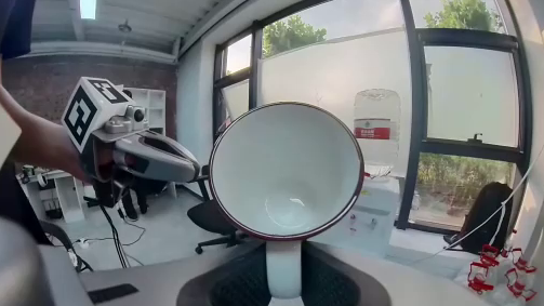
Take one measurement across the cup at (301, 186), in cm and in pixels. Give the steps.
Physical size ≈ 8.6 cm
Edges: (235, 226), (360, 151)
Apparent size = √((360 − 235)² + (226 − 151)²) = 146 px
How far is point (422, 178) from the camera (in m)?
1.081
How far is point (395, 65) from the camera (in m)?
1.094
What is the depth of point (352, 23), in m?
1.239
